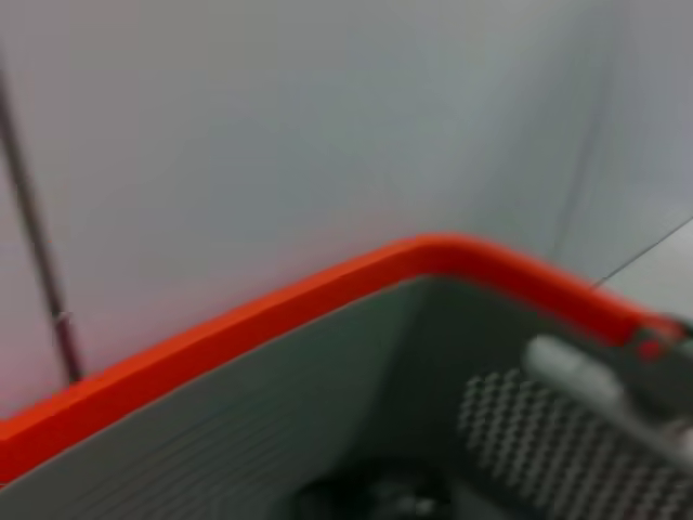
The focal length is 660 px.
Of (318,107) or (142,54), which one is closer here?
(142,54)

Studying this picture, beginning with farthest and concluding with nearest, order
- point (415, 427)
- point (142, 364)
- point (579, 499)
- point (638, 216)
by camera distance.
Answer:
point (638, 216) → point (415, 427) → point (579, 499) → point (142, 364)

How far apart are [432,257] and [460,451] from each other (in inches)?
5.77

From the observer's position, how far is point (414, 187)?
36.9cm

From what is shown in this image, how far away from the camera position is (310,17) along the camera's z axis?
0.874 ft

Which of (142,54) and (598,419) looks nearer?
(142,54)

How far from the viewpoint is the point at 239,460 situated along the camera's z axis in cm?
35.1

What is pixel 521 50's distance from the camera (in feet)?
1.230

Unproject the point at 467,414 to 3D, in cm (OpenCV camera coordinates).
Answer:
(8.0, 9.5, 41.7)

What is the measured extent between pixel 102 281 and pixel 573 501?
0.957ft

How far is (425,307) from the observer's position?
1.263 feet

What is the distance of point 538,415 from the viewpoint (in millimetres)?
381

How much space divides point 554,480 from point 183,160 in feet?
0.929

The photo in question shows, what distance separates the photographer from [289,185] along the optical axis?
0.304 metres

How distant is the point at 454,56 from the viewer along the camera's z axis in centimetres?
33.8

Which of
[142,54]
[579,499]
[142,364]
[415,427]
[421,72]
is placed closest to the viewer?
[142,54]

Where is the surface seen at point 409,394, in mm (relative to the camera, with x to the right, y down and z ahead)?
(45, 83, 419)

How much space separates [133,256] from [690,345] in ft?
0.822

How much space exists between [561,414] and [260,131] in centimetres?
22.9

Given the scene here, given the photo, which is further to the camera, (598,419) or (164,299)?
(598,419)

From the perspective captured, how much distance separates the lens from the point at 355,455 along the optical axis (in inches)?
16.98

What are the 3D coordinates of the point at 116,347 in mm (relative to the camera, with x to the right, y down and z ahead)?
(-95, 35, 283)

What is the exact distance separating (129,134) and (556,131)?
0.308 m
